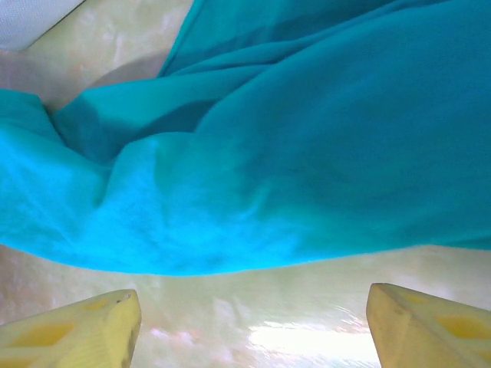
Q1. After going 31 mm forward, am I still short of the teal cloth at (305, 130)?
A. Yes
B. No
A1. A. Yes

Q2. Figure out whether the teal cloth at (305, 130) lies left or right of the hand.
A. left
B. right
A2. B. right

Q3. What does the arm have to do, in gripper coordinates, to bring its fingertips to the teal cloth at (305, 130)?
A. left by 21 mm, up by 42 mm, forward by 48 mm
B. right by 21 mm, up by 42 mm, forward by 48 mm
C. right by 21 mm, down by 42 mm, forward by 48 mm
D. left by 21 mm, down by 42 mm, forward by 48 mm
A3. B. right by 21 mm, up by 42 mm, forward by 48 mm

